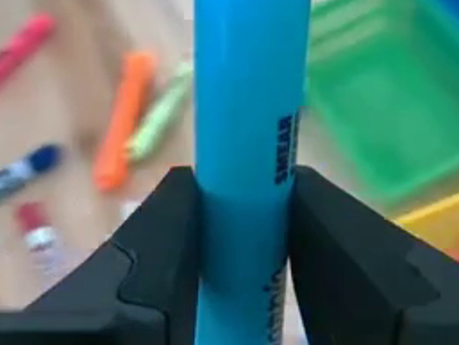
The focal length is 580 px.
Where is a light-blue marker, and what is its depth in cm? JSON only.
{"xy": [250, 102], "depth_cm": 8.6}
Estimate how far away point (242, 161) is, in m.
0.089
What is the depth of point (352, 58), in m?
0.453
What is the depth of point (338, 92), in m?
0.441
